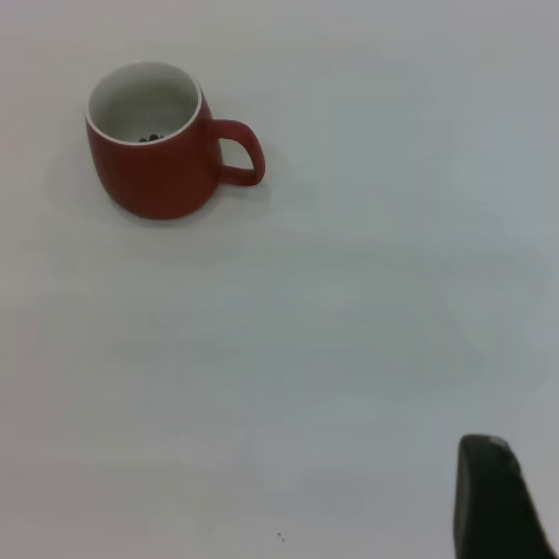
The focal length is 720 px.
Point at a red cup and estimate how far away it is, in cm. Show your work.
Location: (159, 165)
Edge pixels: (136, 63), (199, 208)
Span in pixels = √((199 - 136)² + (208 - 63)²) = 158 px
True span ≈ 11.4 cm
Distance = focal length · true span / span in pixels = 720 · 11.4 / 158 = 51.9 cm
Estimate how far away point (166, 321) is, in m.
0.52
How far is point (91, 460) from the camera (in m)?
0.47
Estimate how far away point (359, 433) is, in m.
0.48
